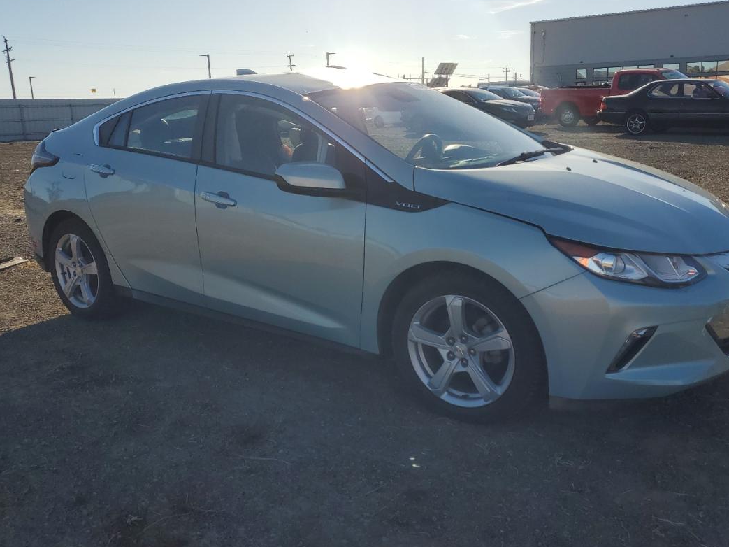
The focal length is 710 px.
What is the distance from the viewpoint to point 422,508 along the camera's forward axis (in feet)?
8.92

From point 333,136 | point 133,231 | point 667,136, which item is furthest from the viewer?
point 667,136

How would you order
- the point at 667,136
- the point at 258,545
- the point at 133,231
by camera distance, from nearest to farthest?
1. the point at 258,545
2. the point at 133,231
3. the point at 667,136

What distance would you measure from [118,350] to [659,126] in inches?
705

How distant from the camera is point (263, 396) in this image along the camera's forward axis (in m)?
3.71

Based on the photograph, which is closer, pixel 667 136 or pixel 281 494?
pixel 281 494

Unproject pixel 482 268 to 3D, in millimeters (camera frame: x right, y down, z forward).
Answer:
(508, -20, 3038)

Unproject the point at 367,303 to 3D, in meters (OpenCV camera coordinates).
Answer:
(0.02, 0.14, 3.45)

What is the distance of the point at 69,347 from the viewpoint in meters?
4.45

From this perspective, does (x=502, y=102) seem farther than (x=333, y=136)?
Yes

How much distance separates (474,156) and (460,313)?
1032 millimetres

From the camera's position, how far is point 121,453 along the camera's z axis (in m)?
3.19

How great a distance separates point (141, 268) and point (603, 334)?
9.18 ft

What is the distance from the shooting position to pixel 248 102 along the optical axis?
393 centimetres

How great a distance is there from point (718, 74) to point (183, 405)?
47.7 m

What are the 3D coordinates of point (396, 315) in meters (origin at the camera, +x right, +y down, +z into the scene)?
(0.15, 0.20, 3.37)

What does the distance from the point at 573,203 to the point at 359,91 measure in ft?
4.77

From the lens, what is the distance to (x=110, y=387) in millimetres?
3864

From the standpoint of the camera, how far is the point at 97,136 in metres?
4.59

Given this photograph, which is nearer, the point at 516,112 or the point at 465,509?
the point at 465,509

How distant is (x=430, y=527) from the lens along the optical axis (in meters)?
2.60

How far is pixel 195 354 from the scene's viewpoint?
14.1 feet

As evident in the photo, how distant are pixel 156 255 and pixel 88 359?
732 mm
